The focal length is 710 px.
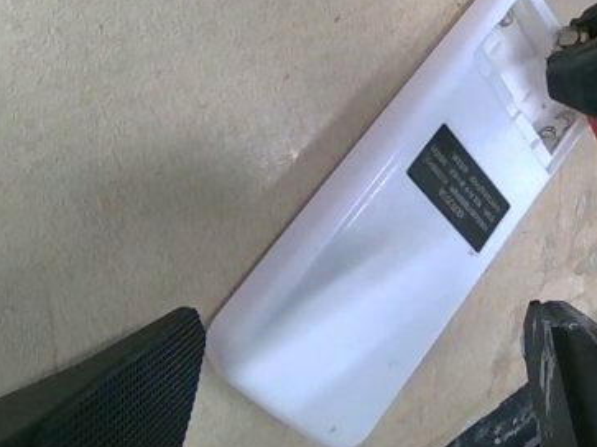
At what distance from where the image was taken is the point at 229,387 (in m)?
0.184

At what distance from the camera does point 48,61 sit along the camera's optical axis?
147 millimetres

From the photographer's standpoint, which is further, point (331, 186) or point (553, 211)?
point (553, 211)

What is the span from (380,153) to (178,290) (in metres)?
0.057

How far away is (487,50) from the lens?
0.181m

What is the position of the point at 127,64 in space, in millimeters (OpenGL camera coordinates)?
(-35, 33, -154)

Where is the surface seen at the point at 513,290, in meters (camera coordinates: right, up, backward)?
(0.072, -0.022, -0.230)

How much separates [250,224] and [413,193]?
0.041 meters

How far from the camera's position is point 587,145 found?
23.3cm

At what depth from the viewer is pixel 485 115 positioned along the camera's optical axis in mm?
182

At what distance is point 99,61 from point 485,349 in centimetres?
14.9

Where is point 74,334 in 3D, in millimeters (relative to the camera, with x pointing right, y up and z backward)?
(-47, -24, -162)

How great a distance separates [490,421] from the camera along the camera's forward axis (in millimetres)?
241

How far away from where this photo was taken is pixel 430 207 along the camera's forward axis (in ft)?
0.589

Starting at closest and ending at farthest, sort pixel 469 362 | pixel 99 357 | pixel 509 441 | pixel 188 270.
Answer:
pixel 99 357 → pixel 188 270 → pixel 469 362 → pixel 509 441

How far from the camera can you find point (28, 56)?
0.145m

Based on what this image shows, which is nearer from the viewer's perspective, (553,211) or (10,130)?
(10,130)

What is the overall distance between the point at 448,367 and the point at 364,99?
9.2cm

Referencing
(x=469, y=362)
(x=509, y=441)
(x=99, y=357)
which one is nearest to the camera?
(x=99, y=357)

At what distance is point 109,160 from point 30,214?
0.019 meters

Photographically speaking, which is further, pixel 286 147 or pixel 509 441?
pixel 509 441

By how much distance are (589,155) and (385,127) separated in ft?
0.325

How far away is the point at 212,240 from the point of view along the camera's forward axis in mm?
173
